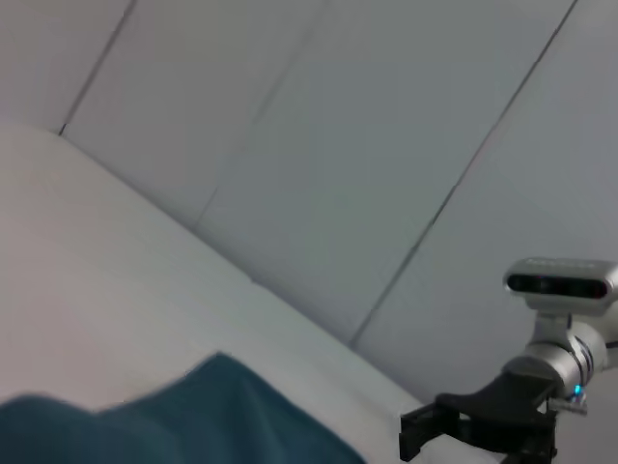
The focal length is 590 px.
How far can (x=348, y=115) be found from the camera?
39.85 inches

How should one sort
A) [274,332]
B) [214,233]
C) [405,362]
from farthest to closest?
1. [214,233]
2. [405,362]
3. [274,332]

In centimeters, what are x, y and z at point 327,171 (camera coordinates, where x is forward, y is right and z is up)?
(102.0, 4.4, 11.2)

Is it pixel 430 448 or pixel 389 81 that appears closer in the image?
pixel 430 448

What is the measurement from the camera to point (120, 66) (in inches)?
47.68

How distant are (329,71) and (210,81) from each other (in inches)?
9.50

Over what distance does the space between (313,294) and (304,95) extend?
35.3 centimetres

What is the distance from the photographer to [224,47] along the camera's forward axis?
1.119 metres

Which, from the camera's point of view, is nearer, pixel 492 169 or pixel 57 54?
pixel 492 169

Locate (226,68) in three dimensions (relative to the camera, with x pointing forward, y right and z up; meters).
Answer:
(1.116, -0.144, 0.317)

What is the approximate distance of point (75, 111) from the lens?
48.96 inches

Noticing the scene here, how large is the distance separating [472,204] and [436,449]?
14.74 inches

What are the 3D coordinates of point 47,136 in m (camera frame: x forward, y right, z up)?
(1.169, -0.501, 0.196)

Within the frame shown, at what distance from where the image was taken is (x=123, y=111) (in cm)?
120.3

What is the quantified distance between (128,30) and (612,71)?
0.892 meters

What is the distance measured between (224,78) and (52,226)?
518 mm

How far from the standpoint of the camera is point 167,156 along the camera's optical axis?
1.155 metres

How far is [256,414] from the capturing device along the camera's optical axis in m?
0.515

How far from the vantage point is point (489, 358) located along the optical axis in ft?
2.938

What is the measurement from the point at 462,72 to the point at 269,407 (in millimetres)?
639

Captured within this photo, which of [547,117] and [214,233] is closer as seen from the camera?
[547,117]

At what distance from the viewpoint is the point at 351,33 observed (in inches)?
40.21

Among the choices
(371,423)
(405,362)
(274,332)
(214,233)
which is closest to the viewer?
(371,423)
